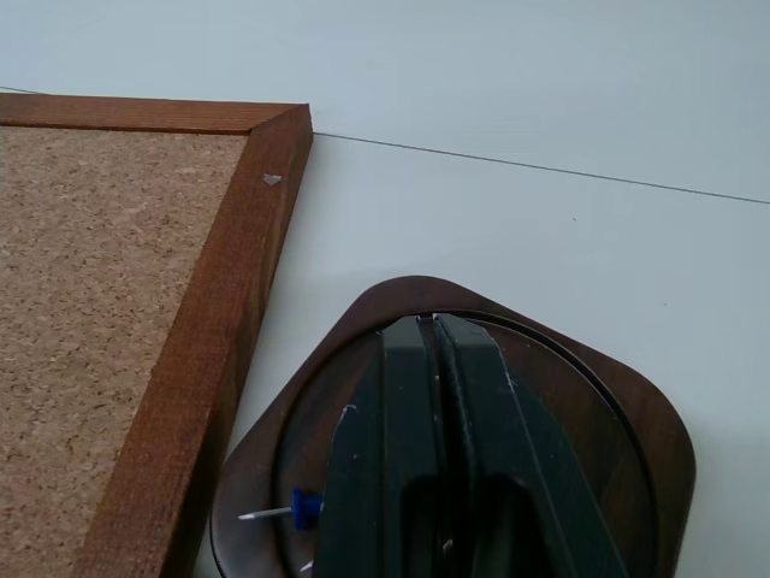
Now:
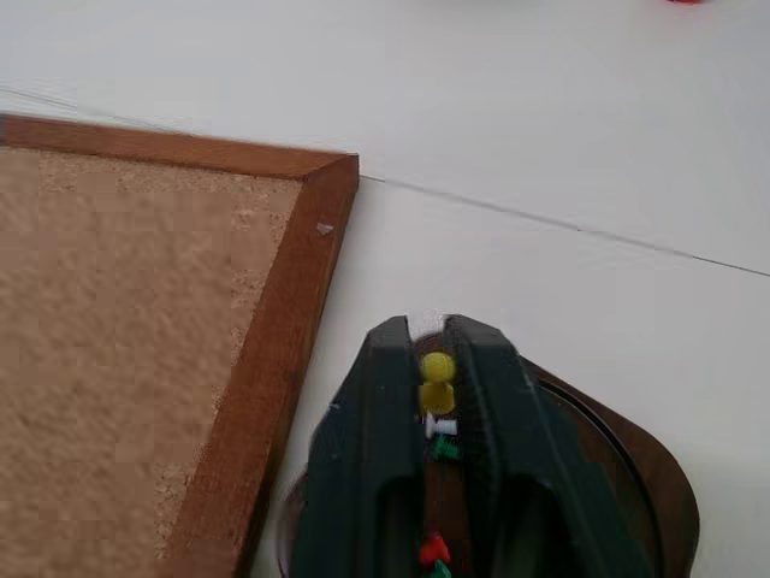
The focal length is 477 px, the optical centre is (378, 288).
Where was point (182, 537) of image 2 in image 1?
[107, 517]
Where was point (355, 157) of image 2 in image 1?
[305, 106]
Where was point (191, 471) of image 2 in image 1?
[120, 445]
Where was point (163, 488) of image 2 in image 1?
[88, 465]
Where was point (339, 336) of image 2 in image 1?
[292, 293]
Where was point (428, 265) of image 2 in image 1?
[389, 214]
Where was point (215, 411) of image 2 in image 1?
[148, 377]
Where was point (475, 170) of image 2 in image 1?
[437, 117]
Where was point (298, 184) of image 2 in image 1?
[244, 138]
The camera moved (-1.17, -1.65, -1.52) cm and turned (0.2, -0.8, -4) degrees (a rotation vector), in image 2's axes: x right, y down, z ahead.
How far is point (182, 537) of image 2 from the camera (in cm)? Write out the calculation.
In image 1: (107, 517)
Lens distortion: small
Without the rotation = (107, 517) rotated by (-0.2, 0.8, 4) degrees = (100, 498)
Shift in x = 100 - 182 = -82 px
Pixels from centre = 100 - 378 = -278 px
Depth = (focal length * move right - pixels from centre * move ahead) / shift = (477 * (-1.17) - (-278) * (-1.52)) / (-82) = (-558.09 - 422.56) / (-82) = -980.65 / (-82) = 12.0 cm
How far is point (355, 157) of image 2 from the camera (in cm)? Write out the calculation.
In image 1: (305, 106)
Lens distortion: small
Without the rotation = (305, 106) rotated by (-0.2, 0.8, 4) degrees = (325, 104)
Shift in y = 104 - 157 = -53 px
Pixels from centre = 104 - 288 = -184 px
Depth = (focal length * move down - pixels from centre * move ahead) / shift = (477 * (-1.65) - (-184) * (-1.52)) / (-53) = (-787.05 - 279.68) / (-53) = -1066.73 / (-53) = 20.1 cm
